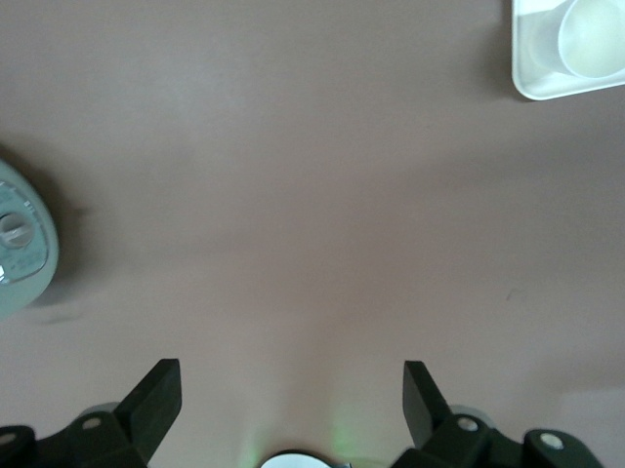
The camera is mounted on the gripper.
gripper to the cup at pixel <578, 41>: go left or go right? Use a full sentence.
In the photo, the cup at pixel <578, 41> is found to the right of the gripper.
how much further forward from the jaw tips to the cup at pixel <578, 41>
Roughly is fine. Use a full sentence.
To be level with the cup at pixel <578, 41>, the gripper must still advance 10 inches.
